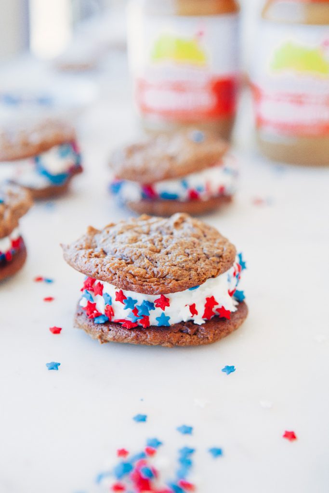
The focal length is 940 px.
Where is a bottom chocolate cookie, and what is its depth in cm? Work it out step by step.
Location: (163, 332)
Edges: (77, 327), (239, 327)
Apparent size = 239 - 77 = 162 px
True size ≈ 6.4 cm
Distance from the camera = focal length × true size / apparent size = 940 × 6.4 / 162 = 37.1 cm
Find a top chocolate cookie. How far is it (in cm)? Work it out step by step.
Location: (152, 253)
Edges: (65, 255), (235, 252)
Apparent size = √((235 - 65)² + (255 - 252)²) = 170 px
True size ≈ 6.9 cm
Distance from the camera = focal length × true size / apparent size = 940 × 6.9 / 170 = 38.2 cm
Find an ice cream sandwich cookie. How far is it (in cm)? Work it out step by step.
Location: (157, 283)
Edges: (65, 259), (243, 293)
Apparent size = √((243 - 65)² + (293 - 259)²) = 181 px
True size ≈ 7.2 cm
Distance from the camera = focal length × true size / apparent size = 940 × 7.2 / 181 = 37.4 cm
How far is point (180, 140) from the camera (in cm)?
51.4
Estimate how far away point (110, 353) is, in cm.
37.3
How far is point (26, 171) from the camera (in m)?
0.510
